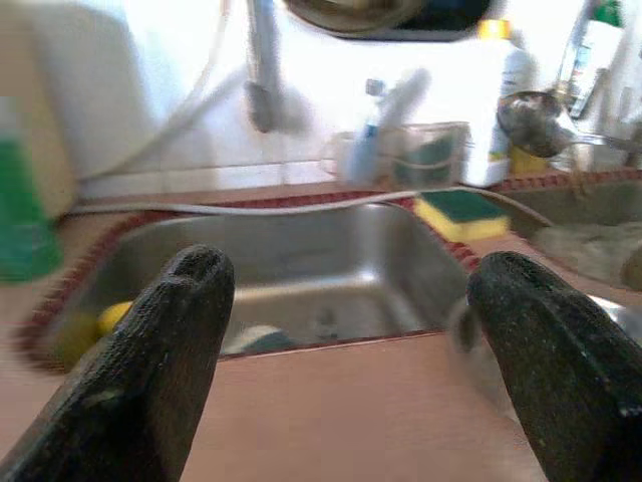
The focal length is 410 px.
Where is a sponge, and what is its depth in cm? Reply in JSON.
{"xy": [456, 206], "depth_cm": 47.6}
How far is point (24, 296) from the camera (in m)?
0.372
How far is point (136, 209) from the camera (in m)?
0.564
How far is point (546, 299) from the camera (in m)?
0.075
